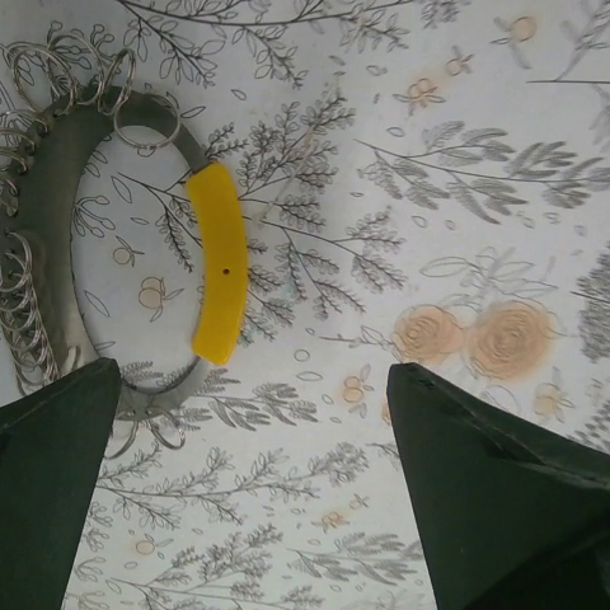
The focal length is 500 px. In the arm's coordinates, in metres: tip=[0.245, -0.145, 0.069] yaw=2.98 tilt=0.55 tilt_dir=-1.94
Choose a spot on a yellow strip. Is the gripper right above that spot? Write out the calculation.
Yellow strip: pixel (211, 189)
Going straight down, the gripper lands at: (235, 310)
Gap right in the picture ≈ -0.009 m
Gap up in the picture ≈ 0.047 m
Picture right, in the arm's axes = (cos(yaw), sin(yaw)) = (cos(2.98), sin(2.98)) = (-0.987, 0.161)
Picture up, in the arm's axes = (-sin(yaw), cos(yaw)) = (-0.161, -0.987)
Move = gap right * picture right + gap up * picture up = -0.009 * (-0.987, 0.161) + 0.047 * (-0.161, -0.987) = (0.001, -0.048) m
Target = tip + move = (0.245, -0.145) + (0.001, -0.048) = (0.246, -0.193) m
Length of the move = sqrt(0.001^2 + (-0.048)^2) = 0.048 m
Lined up (within 0.02 m)? 0.048 >= 0.02, so no
